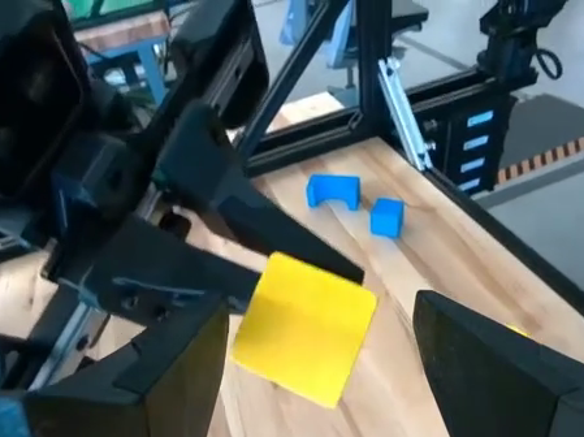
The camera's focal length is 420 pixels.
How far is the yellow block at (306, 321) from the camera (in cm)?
10.1
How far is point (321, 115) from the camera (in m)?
0.70
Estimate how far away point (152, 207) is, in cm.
15.0
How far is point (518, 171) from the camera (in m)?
1.81
